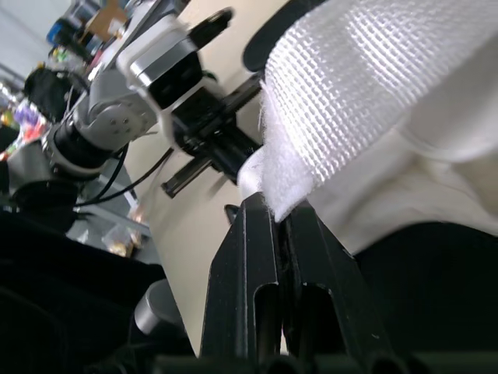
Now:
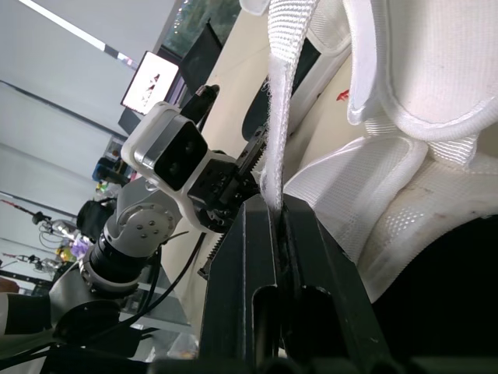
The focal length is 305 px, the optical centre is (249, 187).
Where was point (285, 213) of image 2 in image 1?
on the gripper
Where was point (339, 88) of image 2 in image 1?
hidden
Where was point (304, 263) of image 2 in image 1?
on the gripper
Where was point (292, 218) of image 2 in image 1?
on the gripper
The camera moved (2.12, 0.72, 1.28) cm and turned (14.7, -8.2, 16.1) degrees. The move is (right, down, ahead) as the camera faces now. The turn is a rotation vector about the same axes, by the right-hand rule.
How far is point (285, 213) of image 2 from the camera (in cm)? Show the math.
In image 1: it moves with the camera, so can't triangulate
Estimated depth ≈ 7.8 cm
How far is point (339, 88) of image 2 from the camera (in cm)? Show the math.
In image 1: hidden, so can't triangulate
Estimated depth ≈ 25.4 cm
